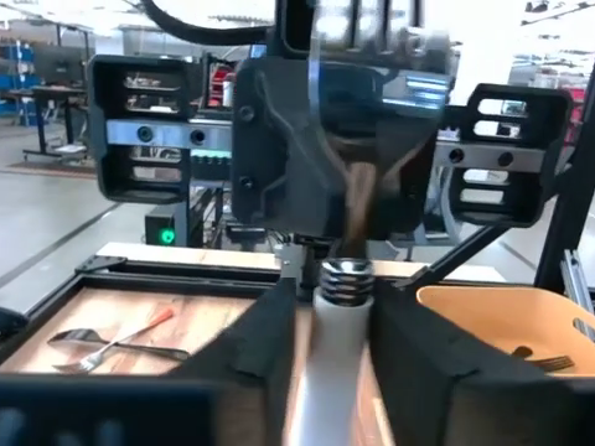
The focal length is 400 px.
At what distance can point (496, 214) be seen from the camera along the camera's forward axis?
176 mm

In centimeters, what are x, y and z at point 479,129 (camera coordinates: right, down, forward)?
(7.5, -3.9, 16.6)

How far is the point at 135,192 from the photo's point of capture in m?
0.17

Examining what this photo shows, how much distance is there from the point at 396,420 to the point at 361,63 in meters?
0.09

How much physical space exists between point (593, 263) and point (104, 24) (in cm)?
576.8

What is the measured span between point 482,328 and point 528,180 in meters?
0.43

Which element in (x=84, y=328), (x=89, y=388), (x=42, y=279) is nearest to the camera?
(x=89, y=388)

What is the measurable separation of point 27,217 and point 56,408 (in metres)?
4.05

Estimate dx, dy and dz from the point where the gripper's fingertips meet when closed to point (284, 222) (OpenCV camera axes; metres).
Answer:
(-0.015, -0.020, 0.020)

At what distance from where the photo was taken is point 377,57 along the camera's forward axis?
0.11 meters

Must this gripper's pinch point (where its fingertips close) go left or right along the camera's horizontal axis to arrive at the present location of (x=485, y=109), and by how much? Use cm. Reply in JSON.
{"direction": "right", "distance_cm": 6.7}

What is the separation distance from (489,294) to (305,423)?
496 millimetres

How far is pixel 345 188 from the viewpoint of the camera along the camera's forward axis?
0.11m

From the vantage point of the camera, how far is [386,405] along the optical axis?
8.7 cm

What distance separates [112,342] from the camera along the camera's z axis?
49.1 centimetres

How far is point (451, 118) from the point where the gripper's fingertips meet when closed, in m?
0.10

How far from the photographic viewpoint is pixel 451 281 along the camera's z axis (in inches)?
27.07

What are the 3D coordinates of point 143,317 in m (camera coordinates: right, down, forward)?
(-0.212, 0.130, 0.550)

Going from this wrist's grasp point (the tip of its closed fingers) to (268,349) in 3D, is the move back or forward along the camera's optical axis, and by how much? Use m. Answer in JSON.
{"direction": "back", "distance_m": 0.044}

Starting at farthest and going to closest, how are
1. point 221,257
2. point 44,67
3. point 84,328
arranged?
point 44,67, point 221,257, point 84,328

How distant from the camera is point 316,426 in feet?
0.34

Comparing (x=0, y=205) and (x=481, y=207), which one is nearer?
(x=481, y=207)

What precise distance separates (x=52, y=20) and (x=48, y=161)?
1.72 m

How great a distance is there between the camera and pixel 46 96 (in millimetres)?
4982

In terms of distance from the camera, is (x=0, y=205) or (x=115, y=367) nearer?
(x=115, y=367)

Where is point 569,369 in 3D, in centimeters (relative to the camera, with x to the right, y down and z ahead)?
(32.9, 17.7, 47.8)

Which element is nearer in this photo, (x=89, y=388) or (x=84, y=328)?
(x=89, y=388)
